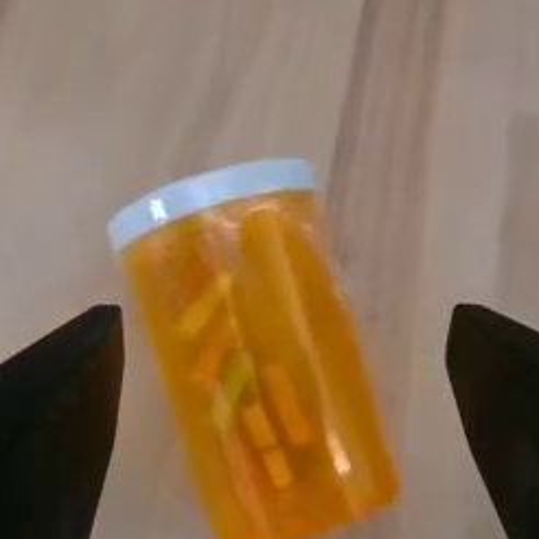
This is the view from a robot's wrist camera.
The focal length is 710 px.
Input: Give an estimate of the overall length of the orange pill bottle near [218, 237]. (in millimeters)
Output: It measures roughly 68 mm.
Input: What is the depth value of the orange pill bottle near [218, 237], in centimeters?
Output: I'd say 13.2 cm.
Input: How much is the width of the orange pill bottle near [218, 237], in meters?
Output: Somewhere near 0.037 m.
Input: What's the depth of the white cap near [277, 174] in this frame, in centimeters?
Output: Around 13.1 cm.
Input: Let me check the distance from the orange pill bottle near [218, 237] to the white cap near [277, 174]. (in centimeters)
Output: roughly 1.6 cm
